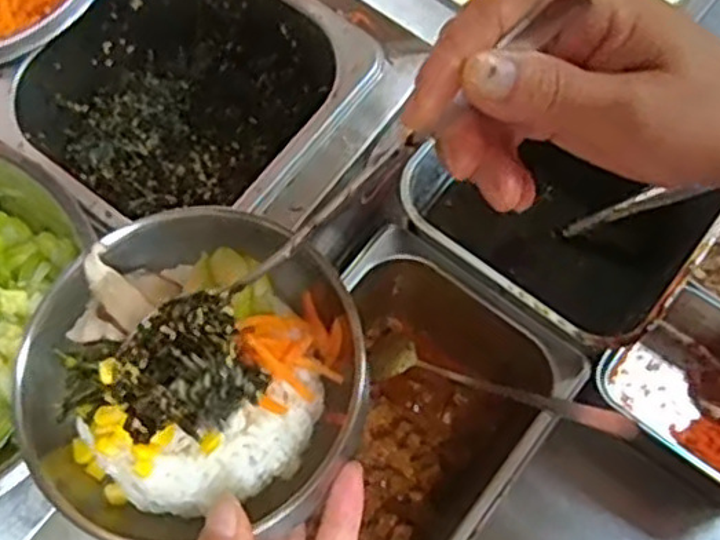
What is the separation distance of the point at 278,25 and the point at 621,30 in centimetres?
26.8

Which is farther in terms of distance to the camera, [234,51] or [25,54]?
[234,51]

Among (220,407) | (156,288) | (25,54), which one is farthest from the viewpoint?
(25,54)

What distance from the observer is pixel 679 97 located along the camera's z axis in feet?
0.858

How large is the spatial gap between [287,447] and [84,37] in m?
0.286

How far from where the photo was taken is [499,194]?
0.283 m

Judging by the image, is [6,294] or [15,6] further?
[15,6]

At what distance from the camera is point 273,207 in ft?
1.416

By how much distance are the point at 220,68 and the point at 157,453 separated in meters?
0.294

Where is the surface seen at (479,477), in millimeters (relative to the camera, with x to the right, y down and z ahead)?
(81, 141, 577)

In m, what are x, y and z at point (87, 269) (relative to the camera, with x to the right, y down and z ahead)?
(-0.114, 0.000, 0.349)

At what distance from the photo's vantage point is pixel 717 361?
24.70 inches

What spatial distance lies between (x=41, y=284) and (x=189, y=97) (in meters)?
0.172

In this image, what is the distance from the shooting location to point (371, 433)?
59.1 cm

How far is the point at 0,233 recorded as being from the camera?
0.423 meters

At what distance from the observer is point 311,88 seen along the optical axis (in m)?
0.495

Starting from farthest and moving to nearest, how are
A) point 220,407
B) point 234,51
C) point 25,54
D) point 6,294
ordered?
1. point 234,51
2. point 25,54
3. point 6,294
4. point 220,407

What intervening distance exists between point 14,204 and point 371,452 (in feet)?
0.945

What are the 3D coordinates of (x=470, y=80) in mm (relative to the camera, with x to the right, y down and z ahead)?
(33, -57, 258)

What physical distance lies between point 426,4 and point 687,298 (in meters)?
0.334

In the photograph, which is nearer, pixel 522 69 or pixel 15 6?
pixel 522 69

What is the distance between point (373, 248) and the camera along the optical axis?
0.552 metres

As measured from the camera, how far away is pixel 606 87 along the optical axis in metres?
0.261
